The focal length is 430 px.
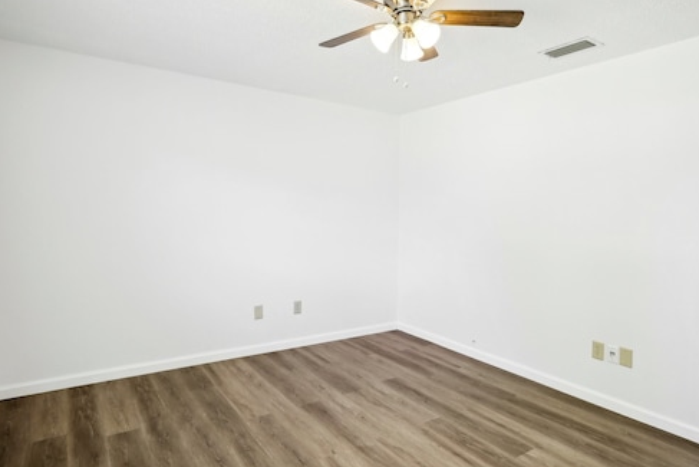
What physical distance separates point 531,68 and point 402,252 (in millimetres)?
2230

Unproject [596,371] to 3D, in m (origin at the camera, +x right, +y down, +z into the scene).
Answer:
(1.67, 0.93, 2.87)

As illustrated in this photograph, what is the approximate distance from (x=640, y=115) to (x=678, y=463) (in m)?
1.98

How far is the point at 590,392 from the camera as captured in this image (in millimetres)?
2894

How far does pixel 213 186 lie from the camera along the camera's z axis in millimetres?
3562

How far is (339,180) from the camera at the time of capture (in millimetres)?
4229

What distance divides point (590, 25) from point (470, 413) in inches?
94.3

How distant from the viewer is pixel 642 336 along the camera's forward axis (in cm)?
264

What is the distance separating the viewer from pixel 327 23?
2.36 m

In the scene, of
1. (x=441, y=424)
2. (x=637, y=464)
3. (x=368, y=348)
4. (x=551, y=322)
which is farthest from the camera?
(x=368, y=348)

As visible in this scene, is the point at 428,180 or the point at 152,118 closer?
the point at 152,118

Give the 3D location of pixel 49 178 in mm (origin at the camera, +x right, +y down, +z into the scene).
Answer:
(-2030, -373, 2990)

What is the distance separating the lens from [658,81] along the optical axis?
99.8 inches

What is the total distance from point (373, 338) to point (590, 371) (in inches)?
78.5

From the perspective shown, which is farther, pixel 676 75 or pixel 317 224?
pixel 317 224

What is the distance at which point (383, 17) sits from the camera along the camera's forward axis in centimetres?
228

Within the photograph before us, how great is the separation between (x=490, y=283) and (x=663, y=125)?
1.69 m

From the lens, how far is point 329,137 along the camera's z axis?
4.14 meters

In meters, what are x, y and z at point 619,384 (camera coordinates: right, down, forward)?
(1.75, 0.97, 2.75)

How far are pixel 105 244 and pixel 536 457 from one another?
122 inches

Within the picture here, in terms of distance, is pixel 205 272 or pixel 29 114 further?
pixel 205 272

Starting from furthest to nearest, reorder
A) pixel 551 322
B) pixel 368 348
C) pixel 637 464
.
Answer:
pixel 368 348, pixel 551 322, pixel 637 464

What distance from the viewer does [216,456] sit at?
89.6 inches
